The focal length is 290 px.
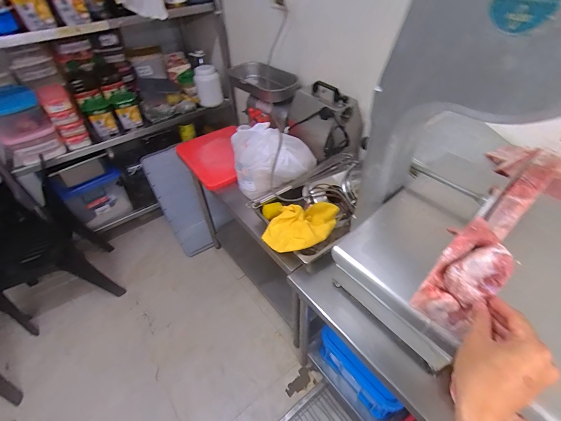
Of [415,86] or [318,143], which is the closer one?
[415,86]

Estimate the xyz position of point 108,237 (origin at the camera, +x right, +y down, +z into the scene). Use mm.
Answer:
(-1349, 211, 2239)

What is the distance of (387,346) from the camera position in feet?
2.531

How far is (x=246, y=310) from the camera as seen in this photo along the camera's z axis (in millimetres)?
1802

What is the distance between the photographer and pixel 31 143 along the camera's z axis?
1520 millimetres

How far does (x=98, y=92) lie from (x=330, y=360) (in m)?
2.050

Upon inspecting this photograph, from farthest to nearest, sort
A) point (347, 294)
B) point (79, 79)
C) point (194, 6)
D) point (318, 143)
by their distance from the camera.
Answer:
point (79, 79), point (194, 6), point (318, 143), point (347, 294)

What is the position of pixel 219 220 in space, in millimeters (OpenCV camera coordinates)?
(-473, 80, 2201)

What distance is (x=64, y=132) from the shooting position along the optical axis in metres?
1.649

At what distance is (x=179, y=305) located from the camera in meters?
1.879

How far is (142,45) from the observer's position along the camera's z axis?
2139 mm

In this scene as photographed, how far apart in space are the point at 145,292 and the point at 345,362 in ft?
4.635

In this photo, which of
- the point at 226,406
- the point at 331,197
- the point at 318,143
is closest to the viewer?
the point at 331,197

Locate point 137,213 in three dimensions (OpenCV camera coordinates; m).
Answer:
(-1.135, 0.021, 2.268)

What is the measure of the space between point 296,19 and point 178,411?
1949 mm

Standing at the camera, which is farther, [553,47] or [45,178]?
[45,178]

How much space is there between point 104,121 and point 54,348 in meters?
1.407

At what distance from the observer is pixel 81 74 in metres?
1.881

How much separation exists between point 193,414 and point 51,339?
3.481ft

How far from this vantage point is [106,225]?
7.187ft

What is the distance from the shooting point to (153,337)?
1734mm

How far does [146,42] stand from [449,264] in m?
2.493

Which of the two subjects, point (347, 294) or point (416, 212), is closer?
point (416, 212)
